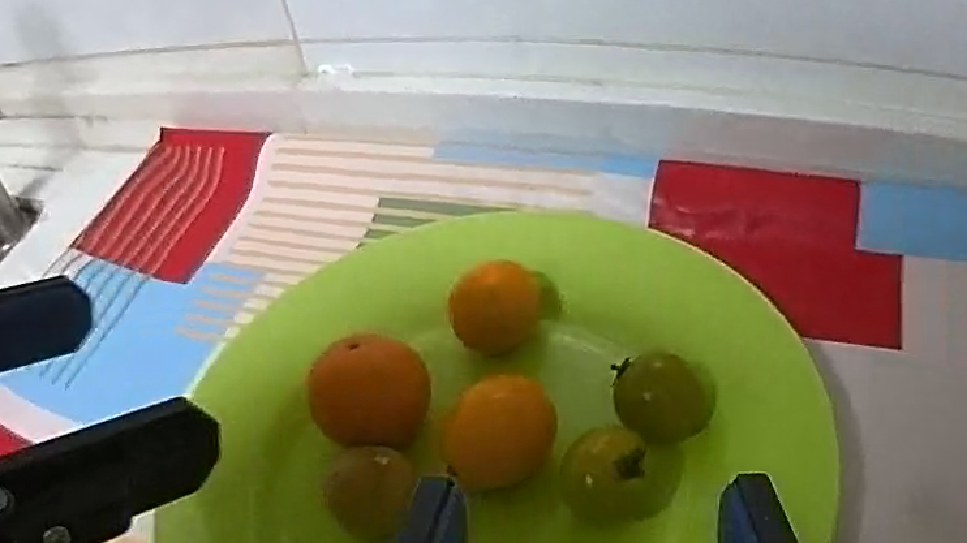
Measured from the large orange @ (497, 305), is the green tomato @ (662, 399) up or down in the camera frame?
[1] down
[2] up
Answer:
[1] down
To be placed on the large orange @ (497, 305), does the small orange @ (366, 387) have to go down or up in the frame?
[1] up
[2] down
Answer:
[1] up
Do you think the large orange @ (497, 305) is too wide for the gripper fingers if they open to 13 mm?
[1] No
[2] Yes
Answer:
[2] Yes
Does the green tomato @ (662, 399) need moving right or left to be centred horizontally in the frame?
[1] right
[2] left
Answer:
[2] left
